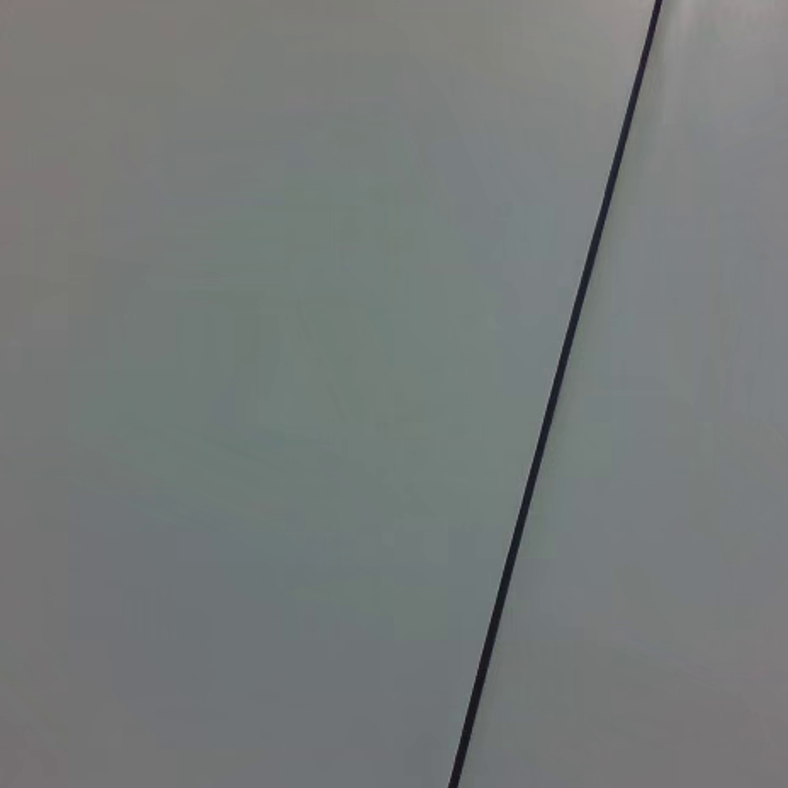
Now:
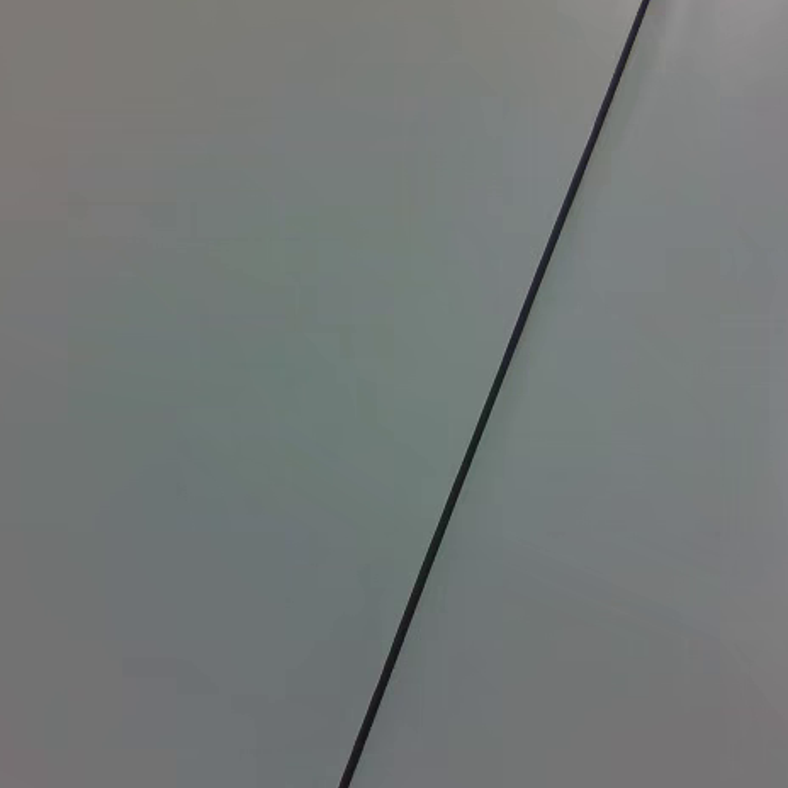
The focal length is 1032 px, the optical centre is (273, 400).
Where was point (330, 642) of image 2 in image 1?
[398, 742]
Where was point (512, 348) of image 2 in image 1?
[546, 426]
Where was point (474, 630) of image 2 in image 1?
[541, 717]
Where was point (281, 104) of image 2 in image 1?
[294, 206]
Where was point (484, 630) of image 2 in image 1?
[551, 716]
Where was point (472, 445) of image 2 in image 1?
[518, 527]
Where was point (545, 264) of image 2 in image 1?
[570, 338]
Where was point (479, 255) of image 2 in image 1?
[504, 336]
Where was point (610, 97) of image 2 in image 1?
[615, 168]
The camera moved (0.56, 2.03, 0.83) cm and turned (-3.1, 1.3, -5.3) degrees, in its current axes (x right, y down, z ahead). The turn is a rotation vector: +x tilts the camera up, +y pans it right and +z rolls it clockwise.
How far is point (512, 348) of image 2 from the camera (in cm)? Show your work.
Match in image 1: (546, 426)
Lens distortion: small
Without the rotation = (546, 426) rotated by (3.1, -1.3, 5.3) degrees = (520, 394)
Shift in y = 394 - 348 = 46 px
Pixels from centre = 394 - 400 = -6 px
Depth = (focal length × move down - pixels from centre × move ahead) / shift = (1032 × 2.03 - (-6) × 0.83) / 46 = (2094.96 - (-4.98)) / 46 = 2099.94 / 46 = 45.7 cm
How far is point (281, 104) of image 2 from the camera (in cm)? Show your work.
Match in image 1: (294, 206)
Lens distortion: small
Without the rotation = (294, 206) rotated by (3.1, -1.3, 5.3) degrees = (291, 149)
Shift in y = 149 - 104 = 45 px
Pixels from centre = 149 - 400 = -251 px
Depth = (focal length × move down - pixels from centre × move ahead) / shift = (1032 × 2.03 - (-251) × 0.83) / 45 = (2094.96 - (-208.33)) / 45 = 2303.29 / 45 = 51.2 cm
